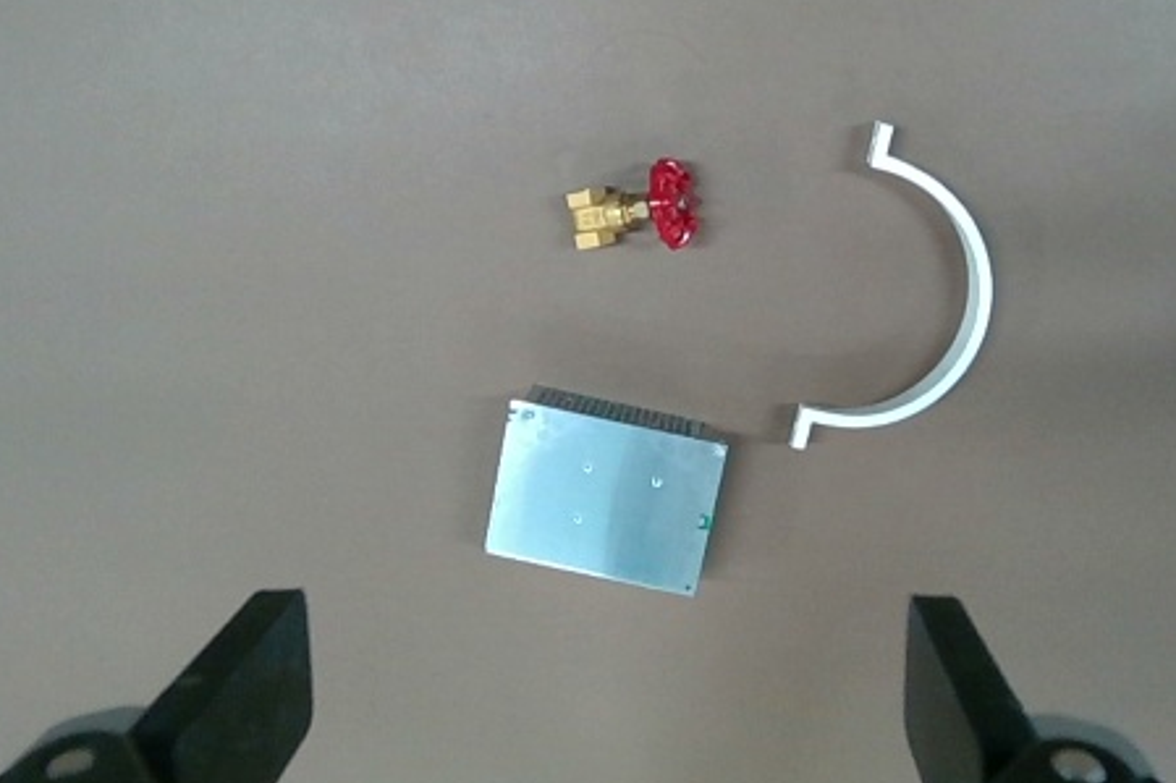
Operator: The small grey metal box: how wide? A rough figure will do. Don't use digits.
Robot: thirteen centimetres
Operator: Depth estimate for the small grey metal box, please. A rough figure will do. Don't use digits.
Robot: sixty centimetres
